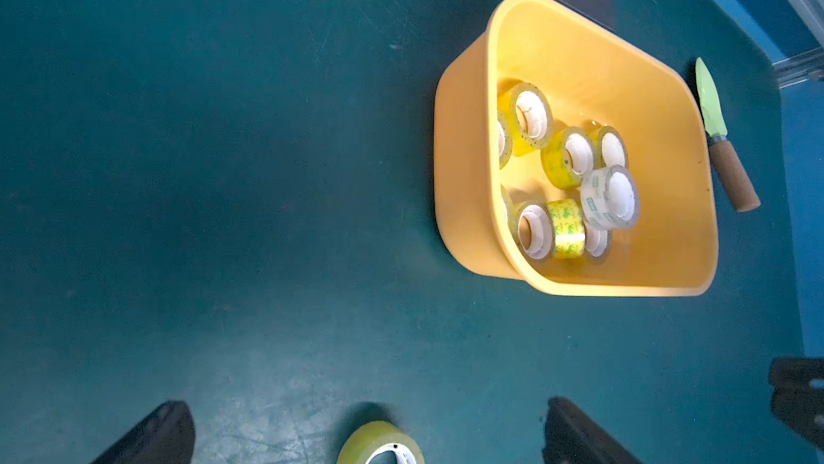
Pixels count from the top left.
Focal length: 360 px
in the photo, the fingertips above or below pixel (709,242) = Below
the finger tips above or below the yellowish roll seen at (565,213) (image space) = Below
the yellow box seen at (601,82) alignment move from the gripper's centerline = Right 18.3 centimeters, up 3.5 centimeters
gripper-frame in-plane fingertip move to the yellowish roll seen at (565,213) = Right 13.1 centimeters, down 3.0 centimeters
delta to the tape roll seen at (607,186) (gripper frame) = Right 17.2 centimeters, down 2.2 centimeters, forward 17.0 centimeters
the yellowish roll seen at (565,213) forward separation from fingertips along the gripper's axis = 14.7 centimeters
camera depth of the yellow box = 28.2 centimeters
